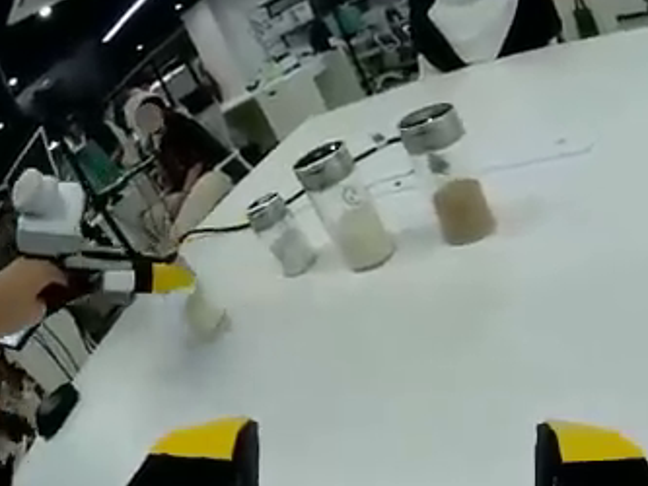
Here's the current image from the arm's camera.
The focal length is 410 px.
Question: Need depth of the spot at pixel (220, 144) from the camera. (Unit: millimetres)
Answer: 2353 mm

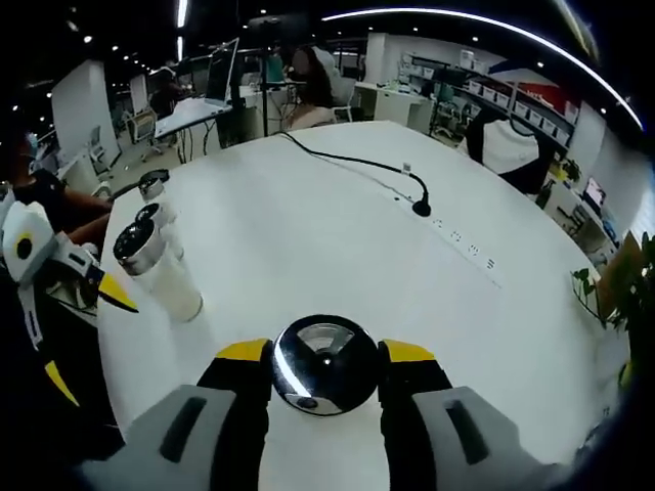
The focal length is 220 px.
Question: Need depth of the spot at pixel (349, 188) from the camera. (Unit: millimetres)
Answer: 421 mm

